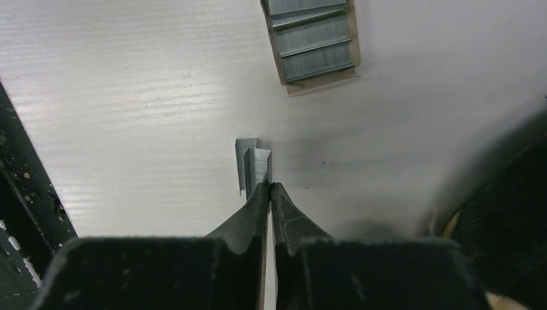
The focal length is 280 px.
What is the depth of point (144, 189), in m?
0.18
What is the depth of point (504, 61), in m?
0.15
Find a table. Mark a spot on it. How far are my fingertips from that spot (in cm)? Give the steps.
Where the fingertips would meet: at (269, 187), depth ≈ 15.0 cm
Table: at (129, 97), depth ≈ 15.3 cm
Forward = object depth − fingertip depth = 15.3 − 15.0 = 0.3 cm
Right of the fingertips ≈ -7.7 cm
Down from the fingertips ≈ -4.9 cm
Total distance = √(forward² + right² + down²) = √(0.3² + (-7.7)² + (-4.9)²) = 9.1 cm
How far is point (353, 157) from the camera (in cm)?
17.5
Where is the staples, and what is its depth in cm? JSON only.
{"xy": [255, 165], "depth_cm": 14.7}
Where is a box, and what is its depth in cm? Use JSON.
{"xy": [313, 45], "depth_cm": 13.9}
